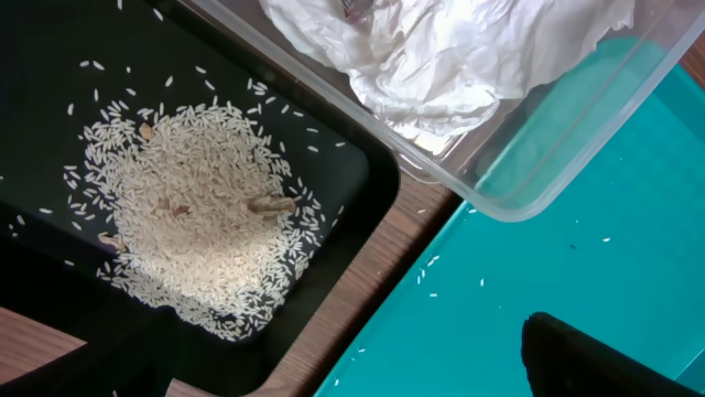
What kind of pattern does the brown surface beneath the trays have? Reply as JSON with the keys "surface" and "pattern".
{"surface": "brown tabletop", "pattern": "wood grain"}

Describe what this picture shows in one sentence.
A pile of rice with a few brown pieces in it sits on a black tray, beside a teal tray with a few stray grains and a clear plastic container holding crumpled white material, with dark gripper fingers at the bottom edge.

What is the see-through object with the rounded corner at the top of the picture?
A clear plastic container

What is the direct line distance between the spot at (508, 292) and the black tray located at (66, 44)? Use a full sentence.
Measured point to point, the spot at (508, 292) and the black tray located at (66, 44) are 0.334 m apart.

